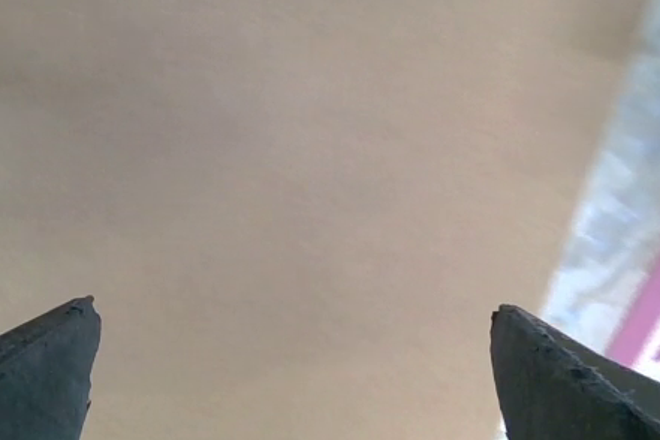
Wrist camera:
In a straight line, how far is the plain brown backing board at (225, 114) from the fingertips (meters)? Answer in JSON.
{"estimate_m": 0.101}
